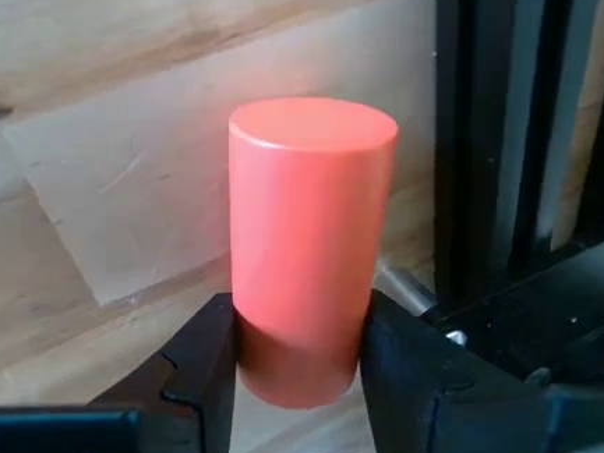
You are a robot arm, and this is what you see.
- Give me the width of the red cylinder, please. Answer in centimeters. Return JSON.
- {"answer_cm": 2.8}
- What would the red cylinder measure tip to tip? Answer in centimeters. Return JSON.
- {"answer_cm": 6.3}
- Estimate the camera's range to the red cylinder. Answer in centimeters. Return JSON.
- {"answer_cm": 7.7}
